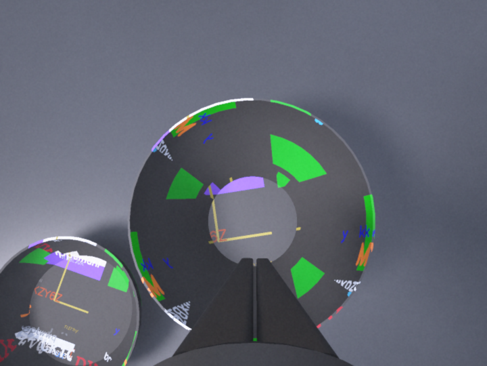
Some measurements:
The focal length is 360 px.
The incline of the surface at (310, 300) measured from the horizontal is 62°.
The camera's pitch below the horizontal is 82°.
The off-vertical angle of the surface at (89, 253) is 43°.
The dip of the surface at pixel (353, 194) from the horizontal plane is 67°.
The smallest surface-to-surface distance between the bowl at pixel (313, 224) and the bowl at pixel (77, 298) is 2.8 centimetres.
